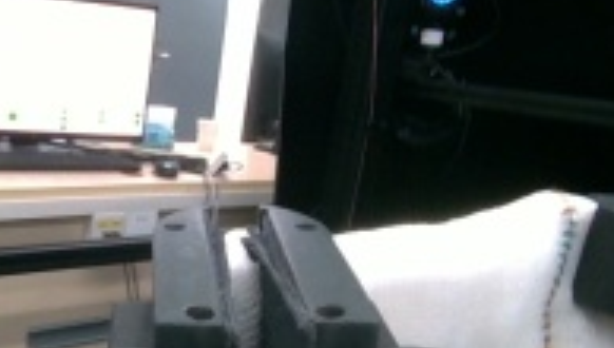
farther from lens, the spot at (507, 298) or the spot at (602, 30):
the spot at (602, 30)
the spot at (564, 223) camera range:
0.17m
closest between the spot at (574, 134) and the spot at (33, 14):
the spot at (574, 134)
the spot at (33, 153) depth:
1.57m
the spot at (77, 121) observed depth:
1.70m
